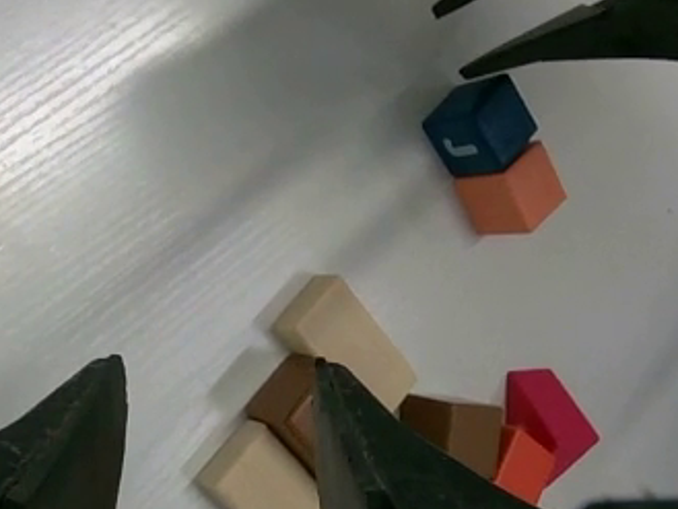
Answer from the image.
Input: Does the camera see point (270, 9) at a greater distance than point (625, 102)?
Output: No
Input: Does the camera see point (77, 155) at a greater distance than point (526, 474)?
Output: No
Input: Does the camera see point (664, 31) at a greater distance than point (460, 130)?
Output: No
